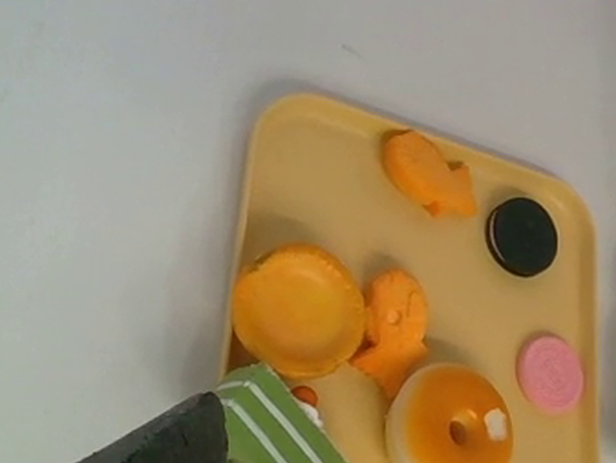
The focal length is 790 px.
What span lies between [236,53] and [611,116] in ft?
0.88

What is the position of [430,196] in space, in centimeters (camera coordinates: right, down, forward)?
(6.8, -1.9, 42.7)

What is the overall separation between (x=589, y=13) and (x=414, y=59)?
0.555 feet

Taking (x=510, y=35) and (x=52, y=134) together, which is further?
(x=510, y=35)

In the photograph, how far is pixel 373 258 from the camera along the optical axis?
416 millimetres

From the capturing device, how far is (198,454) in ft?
0.44

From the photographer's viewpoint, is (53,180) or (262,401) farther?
(53,180)

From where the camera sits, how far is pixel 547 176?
18.60 inches

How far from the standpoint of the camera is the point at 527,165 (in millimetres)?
482

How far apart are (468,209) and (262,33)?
14.5cm

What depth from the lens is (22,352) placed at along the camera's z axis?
337mm

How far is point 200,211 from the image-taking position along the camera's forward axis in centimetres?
38.9

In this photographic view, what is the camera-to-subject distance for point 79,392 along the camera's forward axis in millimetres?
340

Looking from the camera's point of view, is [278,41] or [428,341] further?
[278,41]

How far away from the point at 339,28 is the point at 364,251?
5.17 inches

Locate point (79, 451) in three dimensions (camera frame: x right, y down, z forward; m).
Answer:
(-0.092, 0.090, 0.333)

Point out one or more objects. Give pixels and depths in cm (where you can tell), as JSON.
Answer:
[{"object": "glazed orange ring", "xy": [450, 432]}, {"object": "orange tart", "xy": [298, 312], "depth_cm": 36.4}, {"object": "green striped slice", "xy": [280, 441], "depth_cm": 32.6}, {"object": "black round", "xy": [521, 233], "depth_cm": 45.0}, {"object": "pink round", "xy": [549, 372], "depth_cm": 43.1}]

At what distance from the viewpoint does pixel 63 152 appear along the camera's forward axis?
37.3cm
